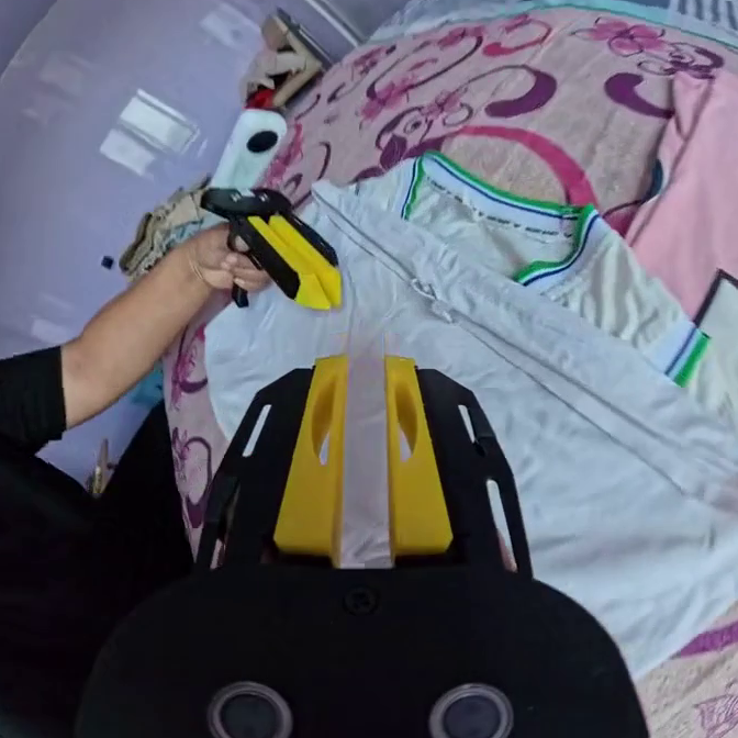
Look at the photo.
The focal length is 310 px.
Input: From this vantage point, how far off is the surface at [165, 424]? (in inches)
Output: 24.9 in
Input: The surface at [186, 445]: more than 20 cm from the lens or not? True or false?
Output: True
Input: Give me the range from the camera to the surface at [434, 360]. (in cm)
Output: 21.9 cm
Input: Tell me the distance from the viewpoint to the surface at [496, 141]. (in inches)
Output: 9.2 in
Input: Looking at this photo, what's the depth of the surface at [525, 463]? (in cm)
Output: 15.7 cm
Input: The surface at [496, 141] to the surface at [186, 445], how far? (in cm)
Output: 57.5 cm
